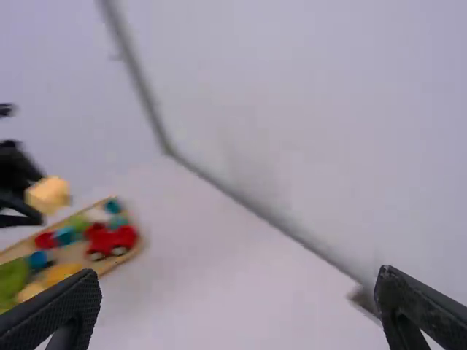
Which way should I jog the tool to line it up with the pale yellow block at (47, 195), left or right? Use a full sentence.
In this image, the pale yellow block at (47, 195) sits on the gripper's left.
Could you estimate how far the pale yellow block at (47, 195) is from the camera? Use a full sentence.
The range from the camera to the pale yellow block at (47, 195) is 0.302 metres.
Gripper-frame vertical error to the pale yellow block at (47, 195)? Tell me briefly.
Move the gripper 0.075 metres down.
